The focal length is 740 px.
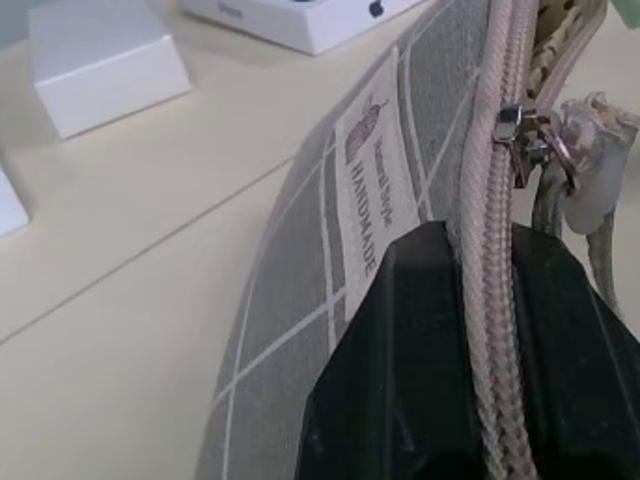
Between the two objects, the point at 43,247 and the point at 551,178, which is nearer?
the point at 551,178

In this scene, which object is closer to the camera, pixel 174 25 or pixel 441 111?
pixel 441 111

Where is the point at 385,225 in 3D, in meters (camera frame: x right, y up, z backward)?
(0.011, 0.003, -0.124)

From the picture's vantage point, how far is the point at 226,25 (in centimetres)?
45.6

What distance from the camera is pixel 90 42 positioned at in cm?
40.6

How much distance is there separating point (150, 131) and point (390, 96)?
9.93 inches

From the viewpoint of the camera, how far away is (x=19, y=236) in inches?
12.70

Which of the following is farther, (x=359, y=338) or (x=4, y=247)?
(x=4, y=247)

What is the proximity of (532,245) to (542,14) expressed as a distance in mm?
62

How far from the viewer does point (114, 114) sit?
39.2 centimetres

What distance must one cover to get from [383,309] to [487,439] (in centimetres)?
1.6

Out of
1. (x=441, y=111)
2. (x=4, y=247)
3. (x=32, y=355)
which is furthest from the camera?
(x=4, y=247)

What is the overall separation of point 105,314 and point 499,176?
8.14 inches

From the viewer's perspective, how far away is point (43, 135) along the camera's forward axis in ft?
1.324

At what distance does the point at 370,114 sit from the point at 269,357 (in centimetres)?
5.3

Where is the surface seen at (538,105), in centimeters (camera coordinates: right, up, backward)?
(3.1, 1.9, -10.0)

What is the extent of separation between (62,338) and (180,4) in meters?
0.307

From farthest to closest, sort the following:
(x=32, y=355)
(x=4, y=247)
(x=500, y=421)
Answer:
(x=4, y=247) > (x=32, y=355) > (x=500, y=421)

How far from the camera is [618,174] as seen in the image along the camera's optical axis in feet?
0.302

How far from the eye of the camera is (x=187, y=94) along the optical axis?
40.0cm

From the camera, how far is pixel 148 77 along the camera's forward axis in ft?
1.275

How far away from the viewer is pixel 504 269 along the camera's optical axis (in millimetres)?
72

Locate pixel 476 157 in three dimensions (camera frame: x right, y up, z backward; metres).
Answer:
(0.018, 0.009, -0.083)
